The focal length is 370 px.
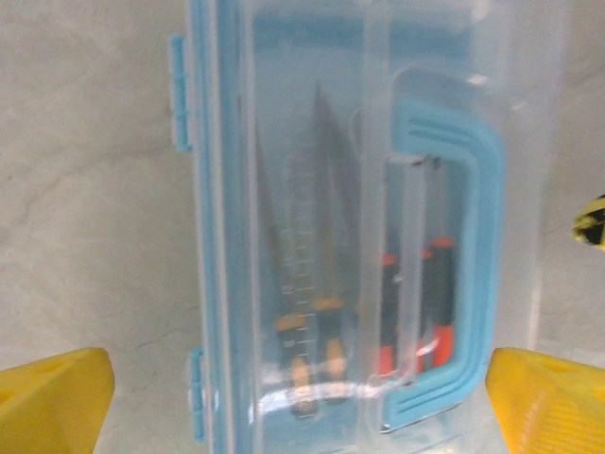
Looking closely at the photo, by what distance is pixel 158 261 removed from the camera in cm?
23.9

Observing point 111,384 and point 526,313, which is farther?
point 526,313

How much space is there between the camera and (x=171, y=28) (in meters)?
0.221

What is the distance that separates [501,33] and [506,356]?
0.283 meters

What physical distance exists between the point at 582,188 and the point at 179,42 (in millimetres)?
347

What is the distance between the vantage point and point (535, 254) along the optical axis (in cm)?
32.1

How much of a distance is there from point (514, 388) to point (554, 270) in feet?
1.005

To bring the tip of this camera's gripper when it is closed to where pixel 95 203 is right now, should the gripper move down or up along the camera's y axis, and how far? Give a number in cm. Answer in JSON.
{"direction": "up", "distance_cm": 5.0}

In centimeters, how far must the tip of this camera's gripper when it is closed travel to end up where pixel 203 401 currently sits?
19.8

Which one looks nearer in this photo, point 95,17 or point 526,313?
point 95,17

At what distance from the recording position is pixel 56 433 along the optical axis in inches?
2.88

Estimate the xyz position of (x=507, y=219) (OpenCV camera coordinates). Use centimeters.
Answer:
(17.5, -0.7, 30.7)

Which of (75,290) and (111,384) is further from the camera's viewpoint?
(75,290)

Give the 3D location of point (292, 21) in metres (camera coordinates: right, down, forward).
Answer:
(-0.003, -0.133, 0.236)

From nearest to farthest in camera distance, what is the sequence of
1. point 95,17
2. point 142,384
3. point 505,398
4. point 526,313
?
point 505,398, point 95,17, point 142,384, point 526,313

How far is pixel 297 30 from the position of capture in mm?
238

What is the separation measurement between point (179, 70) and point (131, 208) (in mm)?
90

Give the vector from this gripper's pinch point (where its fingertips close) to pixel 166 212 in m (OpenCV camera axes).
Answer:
(-0.084, -0.045, 0.143)

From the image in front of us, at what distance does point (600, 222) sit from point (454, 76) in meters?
0.141

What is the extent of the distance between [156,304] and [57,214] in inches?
3.18

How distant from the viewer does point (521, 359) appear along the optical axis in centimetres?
8.1

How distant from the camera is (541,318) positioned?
334 millimetres

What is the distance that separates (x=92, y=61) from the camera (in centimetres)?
21.3

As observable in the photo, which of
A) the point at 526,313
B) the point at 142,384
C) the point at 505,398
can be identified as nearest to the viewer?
the point at 505,398

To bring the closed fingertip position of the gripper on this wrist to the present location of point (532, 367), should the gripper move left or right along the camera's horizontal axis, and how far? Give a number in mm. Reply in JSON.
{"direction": "right", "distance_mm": 49}

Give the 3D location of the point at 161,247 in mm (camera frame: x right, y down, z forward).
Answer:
(-87, 12, 238)

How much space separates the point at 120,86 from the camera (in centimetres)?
21.8
